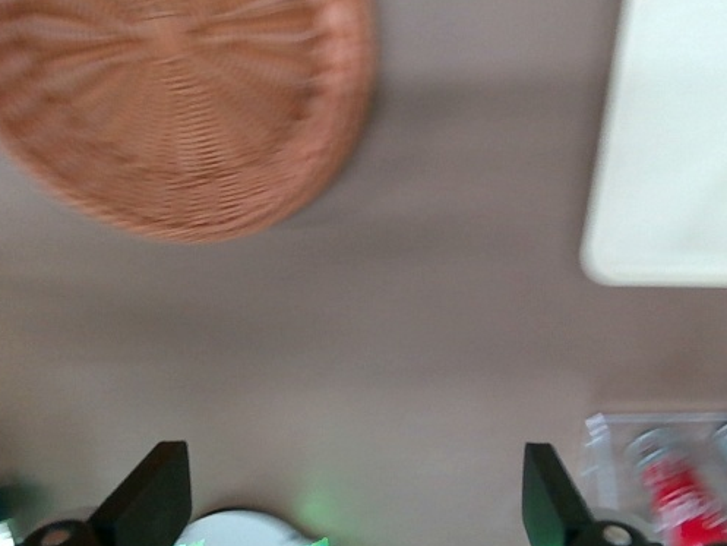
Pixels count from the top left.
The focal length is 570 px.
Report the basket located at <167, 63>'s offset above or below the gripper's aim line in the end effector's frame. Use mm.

You'd move 160 millimetres up.

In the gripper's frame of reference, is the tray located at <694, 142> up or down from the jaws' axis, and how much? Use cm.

Move 10.3 centimetres up.

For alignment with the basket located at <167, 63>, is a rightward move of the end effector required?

no

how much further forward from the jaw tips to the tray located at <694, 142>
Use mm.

Around 308 millimetres to go.

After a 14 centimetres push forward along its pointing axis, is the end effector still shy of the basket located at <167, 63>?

yes

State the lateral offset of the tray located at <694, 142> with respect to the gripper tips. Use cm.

About 24.6 centimetres right.

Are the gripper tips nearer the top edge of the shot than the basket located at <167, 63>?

No.

